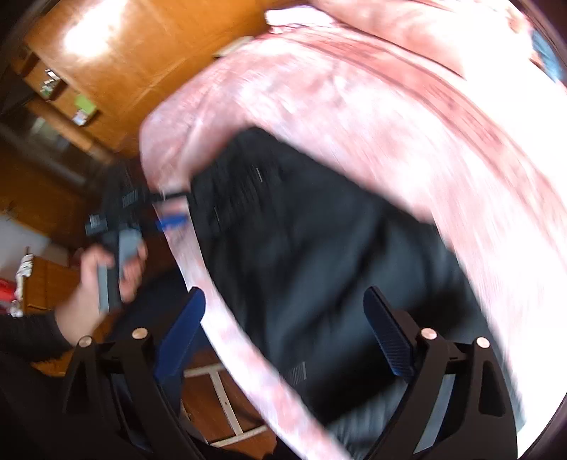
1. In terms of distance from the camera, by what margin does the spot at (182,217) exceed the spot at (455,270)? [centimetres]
17.2
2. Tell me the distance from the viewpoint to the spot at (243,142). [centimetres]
32.6
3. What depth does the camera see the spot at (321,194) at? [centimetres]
28.5
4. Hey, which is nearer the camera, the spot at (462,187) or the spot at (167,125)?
spot at (462,187)
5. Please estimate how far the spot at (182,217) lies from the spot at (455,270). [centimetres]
41.5
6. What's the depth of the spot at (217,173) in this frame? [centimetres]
33.2
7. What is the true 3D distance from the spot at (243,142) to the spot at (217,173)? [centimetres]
6.7
